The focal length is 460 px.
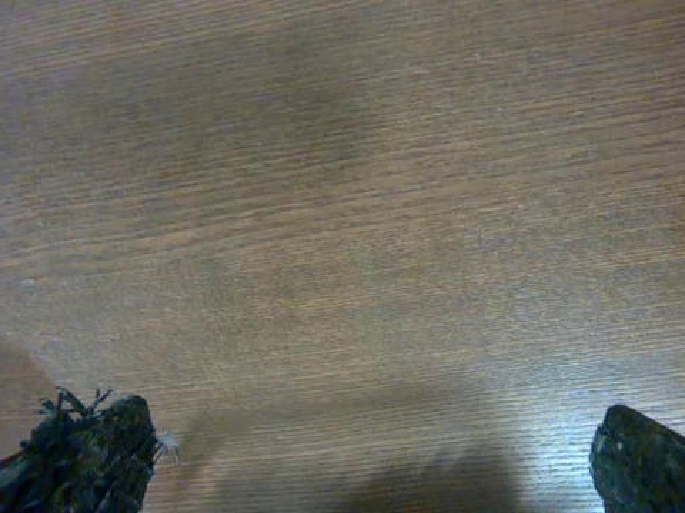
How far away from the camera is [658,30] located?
0.20 meters

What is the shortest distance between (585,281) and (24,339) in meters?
0.28

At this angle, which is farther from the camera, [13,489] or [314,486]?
[314,486]

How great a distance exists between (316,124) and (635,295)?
167mm

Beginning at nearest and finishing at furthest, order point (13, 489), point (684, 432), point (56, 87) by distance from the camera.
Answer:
point (13, 489), point (684, 432), point (56, 87)

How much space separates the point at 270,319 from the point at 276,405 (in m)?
0.04

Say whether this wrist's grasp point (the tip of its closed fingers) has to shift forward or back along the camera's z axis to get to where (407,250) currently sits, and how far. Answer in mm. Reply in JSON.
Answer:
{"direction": "forward", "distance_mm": 120}

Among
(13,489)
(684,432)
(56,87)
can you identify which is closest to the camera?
(13,489)

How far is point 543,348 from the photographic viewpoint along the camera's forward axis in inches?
8.03

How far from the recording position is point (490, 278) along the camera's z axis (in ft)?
0.68

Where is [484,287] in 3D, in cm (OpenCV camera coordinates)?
(6.5, 1.4, 20.8)

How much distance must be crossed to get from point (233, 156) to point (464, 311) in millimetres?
133

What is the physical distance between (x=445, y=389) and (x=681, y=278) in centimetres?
11.7

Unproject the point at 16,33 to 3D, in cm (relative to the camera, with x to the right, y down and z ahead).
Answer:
(-16.5, -11.4, 24.7)

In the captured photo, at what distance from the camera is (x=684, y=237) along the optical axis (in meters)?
0.19

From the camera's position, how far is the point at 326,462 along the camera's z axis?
0.22 metres

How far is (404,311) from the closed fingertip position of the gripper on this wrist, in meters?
0.12

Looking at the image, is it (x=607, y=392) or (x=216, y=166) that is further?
(x=216, y=166)

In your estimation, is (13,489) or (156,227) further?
(156,227)

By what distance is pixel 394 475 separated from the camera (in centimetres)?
21.5

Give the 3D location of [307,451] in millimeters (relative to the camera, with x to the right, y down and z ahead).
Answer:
(-16, 92, 221)

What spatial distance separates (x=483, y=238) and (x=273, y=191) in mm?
101

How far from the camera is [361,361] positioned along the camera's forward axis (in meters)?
0.22

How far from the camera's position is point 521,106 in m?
0.21

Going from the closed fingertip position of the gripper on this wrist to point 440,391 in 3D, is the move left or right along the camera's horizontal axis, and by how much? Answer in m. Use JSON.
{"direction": "right", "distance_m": 0.038}

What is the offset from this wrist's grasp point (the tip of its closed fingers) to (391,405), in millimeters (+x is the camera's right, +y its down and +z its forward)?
(16, 35, 120)

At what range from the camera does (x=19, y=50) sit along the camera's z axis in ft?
0.81
